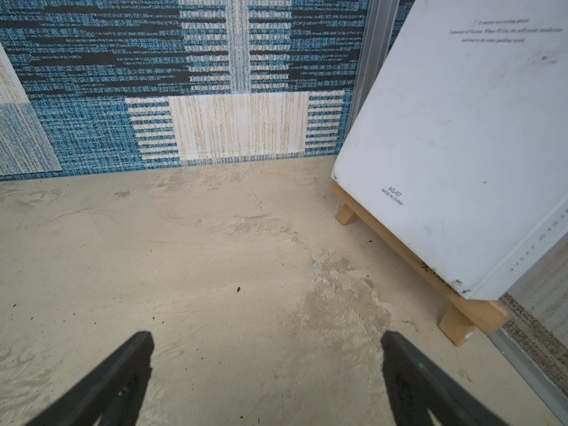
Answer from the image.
Input: which one is more distant the surface at (536,192) or the surface at (228,362)
Reply in plain English.
Output: Between the surface at (536,192) and the surface at (228,362), the one lying at greater depth is the surface at (228,362).
Input: Guess how far the surface at (383,138) is from the lens. (in cm) Round it. Reply in plain English.
Output: The z-distance from the camera to the surface at (383,138) is 24 centimeters.
Input: Is the separation between the surface at (123,370) and the camera under 4.9 centimeters? Yes or no?
Output: no
Input: Check whether the surface at (305,32) lies at a greater depth than the surface at (120,382). Yes or no?
Output: yes
Input: Judge whether the surface at (177,177) lies more than 20 centimeters away from the camera. Yes or no?
Output: yes
Input: How much distance lies between the surface at (228,362) and the surface at (383,138), point to point? (in cm) Round it. Reply in plain English.
Output: Measured in 3D, the distance from the surface at (228,362) to the surface at (383,138) is 23 centimeters.
Input: Any idea how far the surface at (123,370) is from the surface at (177,177)? (in cm) Round it. Reply in plain English.
Output: A straight line from the surface at (123,370) to the surface at (177,177) would be 37 centimeters long.
